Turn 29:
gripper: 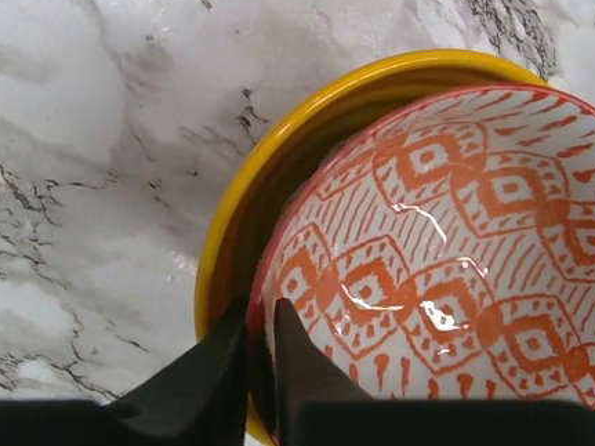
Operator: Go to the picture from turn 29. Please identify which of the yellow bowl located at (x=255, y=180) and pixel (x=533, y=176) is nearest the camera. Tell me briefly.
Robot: The yellow bowl located at (x=255, y=180) is in front.
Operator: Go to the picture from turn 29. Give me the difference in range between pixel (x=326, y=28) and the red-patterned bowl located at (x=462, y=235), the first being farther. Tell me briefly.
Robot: Close to 27 mm.
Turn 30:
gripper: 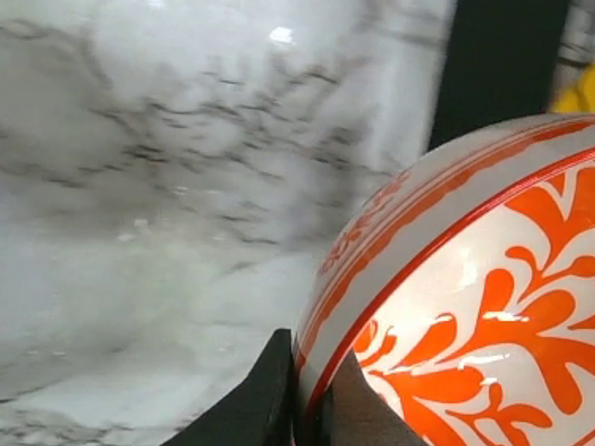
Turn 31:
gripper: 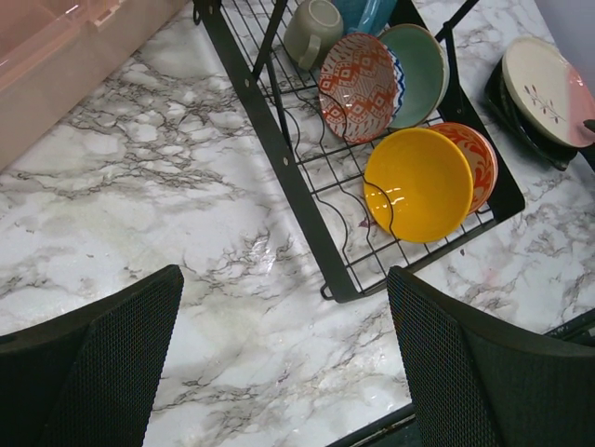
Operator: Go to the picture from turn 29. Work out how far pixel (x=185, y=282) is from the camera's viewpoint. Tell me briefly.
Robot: Somewhere near 209 mm.
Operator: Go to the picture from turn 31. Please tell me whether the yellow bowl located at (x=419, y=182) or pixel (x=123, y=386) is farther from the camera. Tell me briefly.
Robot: The yellow bowl located at (x=419, y=182), I'd say.
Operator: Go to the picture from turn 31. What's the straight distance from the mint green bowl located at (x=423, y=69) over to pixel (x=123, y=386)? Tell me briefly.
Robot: approx 436 mm
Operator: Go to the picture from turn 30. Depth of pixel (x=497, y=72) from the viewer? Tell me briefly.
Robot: 212 mm from the camera.
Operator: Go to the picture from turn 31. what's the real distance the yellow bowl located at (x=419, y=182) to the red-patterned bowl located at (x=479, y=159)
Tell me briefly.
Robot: About 68 mm apart.
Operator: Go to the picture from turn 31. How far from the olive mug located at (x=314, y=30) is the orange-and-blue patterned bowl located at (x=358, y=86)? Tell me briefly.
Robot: Best guess: 82 mm.
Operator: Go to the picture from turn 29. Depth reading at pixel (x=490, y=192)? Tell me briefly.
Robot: 164 mm.
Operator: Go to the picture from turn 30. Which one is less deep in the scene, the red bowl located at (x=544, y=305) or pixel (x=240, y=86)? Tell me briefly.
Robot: The red bowl located at (x=544, y=305).
